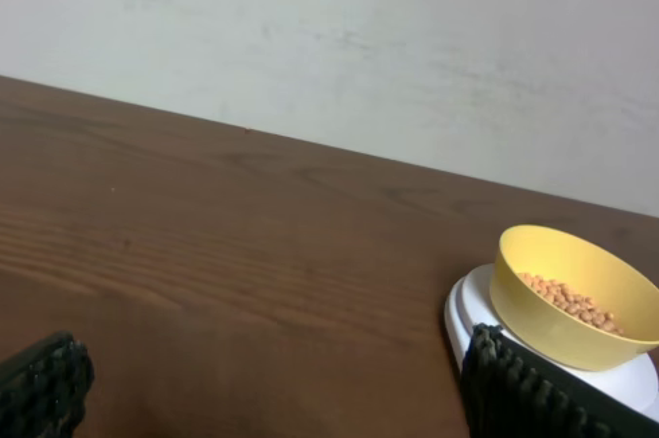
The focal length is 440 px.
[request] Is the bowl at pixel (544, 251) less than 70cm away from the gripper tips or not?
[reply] Yes
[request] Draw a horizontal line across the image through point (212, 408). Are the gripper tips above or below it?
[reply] Above
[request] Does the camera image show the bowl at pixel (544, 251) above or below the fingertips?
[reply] Above
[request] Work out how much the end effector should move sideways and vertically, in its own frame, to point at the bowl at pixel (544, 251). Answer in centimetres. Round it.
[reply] Right: 22cm / down: 12cm
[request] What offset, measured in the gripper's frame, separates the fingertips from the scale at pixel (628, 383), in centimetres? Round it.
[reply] Right: 24cm / down: 16cm / forward: 14cm
